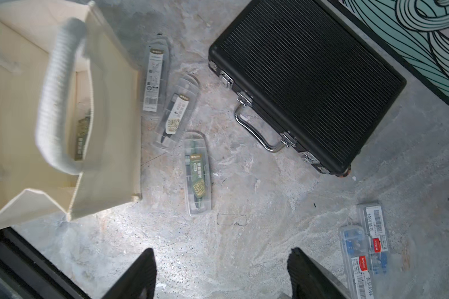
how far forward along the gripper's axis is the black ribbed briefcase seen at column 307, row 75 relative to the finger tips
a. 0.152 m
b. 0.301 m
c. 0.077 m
b
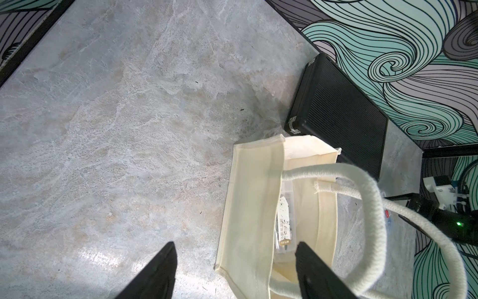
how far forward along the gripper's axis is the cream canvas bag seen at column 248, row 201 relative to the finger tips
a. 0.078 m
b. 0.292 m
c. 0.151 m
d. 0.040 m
c
